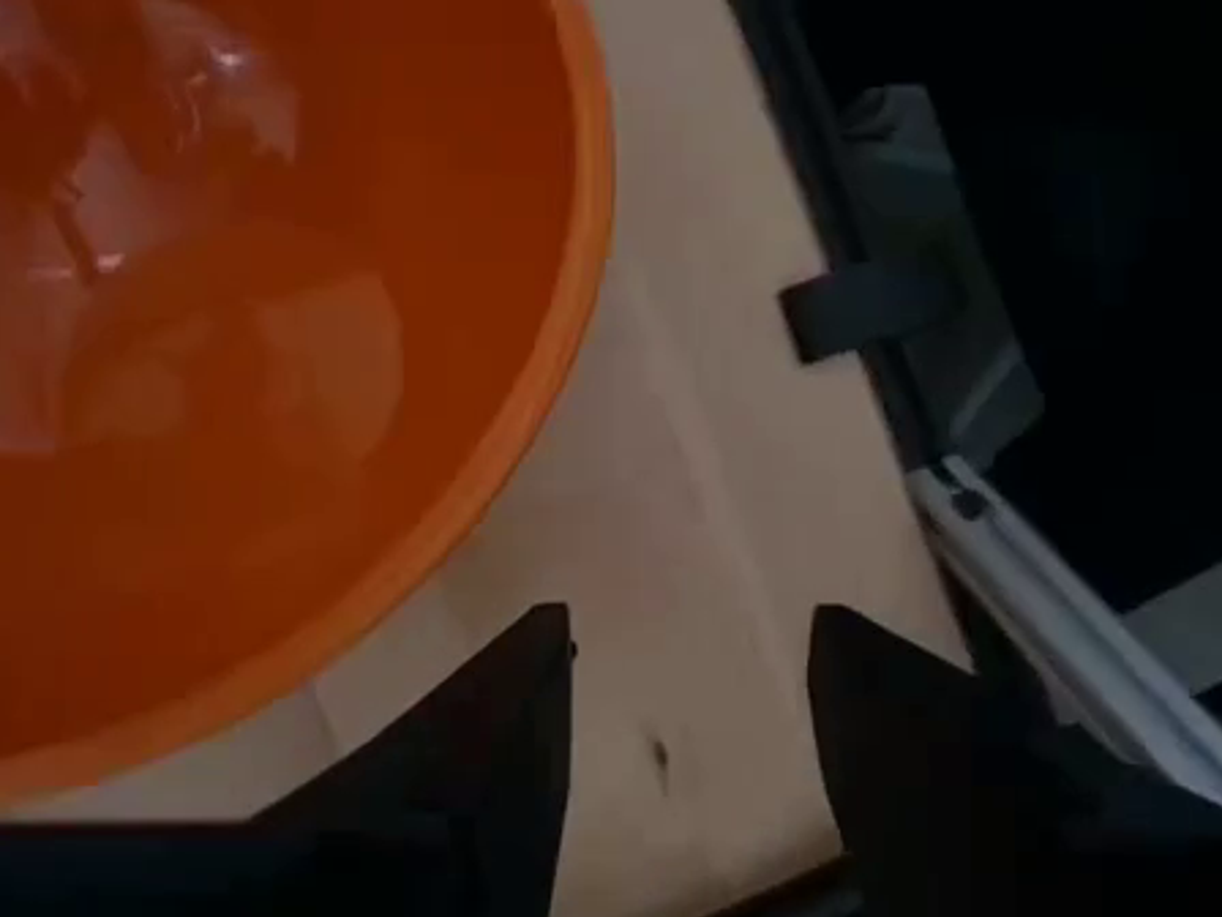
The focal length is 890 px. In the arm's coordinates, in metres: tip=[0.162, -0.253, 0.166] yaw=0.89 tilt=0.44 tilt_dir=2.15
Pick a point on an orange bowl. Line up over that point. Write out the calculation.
Orange bowl: pixel (181, 241)
Where the gripper would land: (584, 595)
Gap right in the image ≈ -0.107 m
Gap up in the image ≈ 0.091 m
Image right, in the arm's axes = (cos(yaw), sin(yaw)) = (cos(0.89), sin(0.89)) = (0.629, 0.777)
Image up, in the arm's axes = (-sin(yaw), cos(yaw)) = (-0.777, 0.629)
Move = gap right * image right + gap up * image up = -0.107 * (0.629, 0.777) + 0.091 * (-0.777, 0.629) = (-0.138, -0.026) m
Target = tip + move = (0.162, -0.253) + (-0.138, -0.026) = (0.024, -0.279) m
Distance to move = sqrt((-0.138)^2 + (-0.026)^2) = 0.140 m
Lined up before moving (within 0.02 m)? 0.140 >= 0.02, so no
